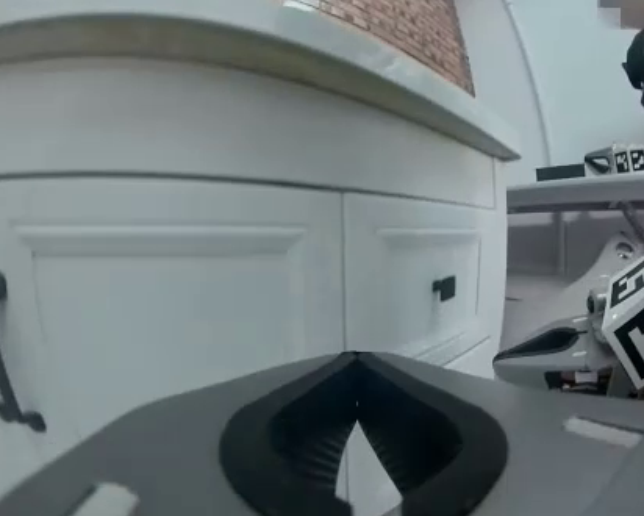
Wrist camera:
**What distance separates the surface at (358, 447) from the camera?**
approx. 0.23 m

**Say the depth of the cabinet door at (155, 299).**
approx. 0.15 m

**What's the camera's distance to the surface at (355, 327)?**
approx. 0.22 m

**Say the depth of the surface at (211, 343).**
approx. 0.17 m

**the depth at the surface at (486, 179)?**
approx. 0.30 m

